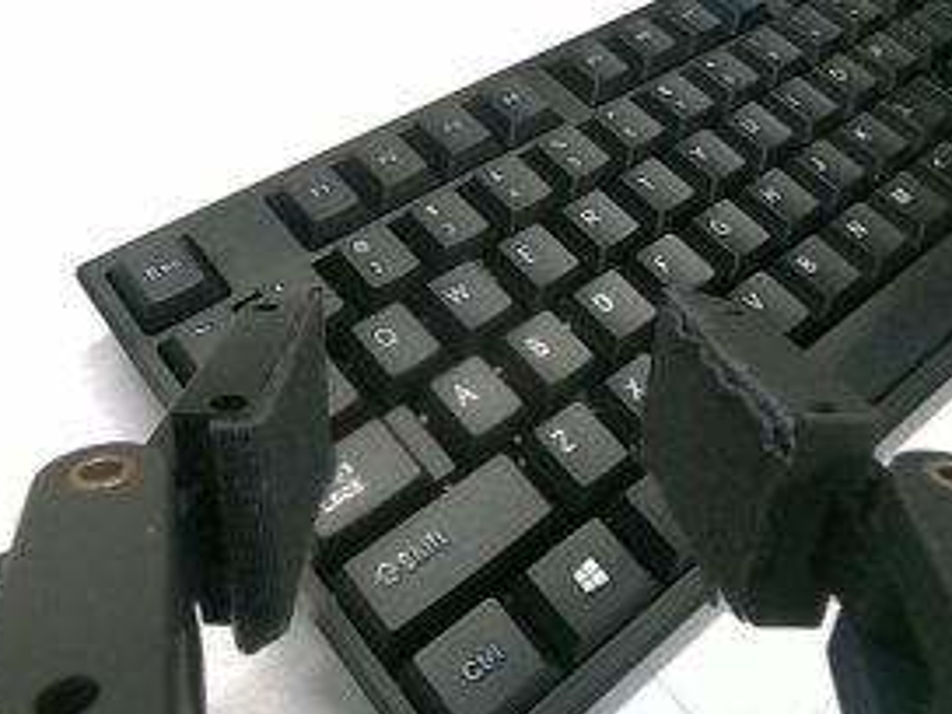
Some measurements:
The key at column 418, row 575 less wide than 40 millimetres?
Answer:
Yes.
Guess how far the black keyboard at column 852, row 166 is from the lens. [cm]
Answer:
About 18.4 centimetres.
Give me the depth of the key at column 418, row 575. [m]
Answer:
About 0.126 metres.
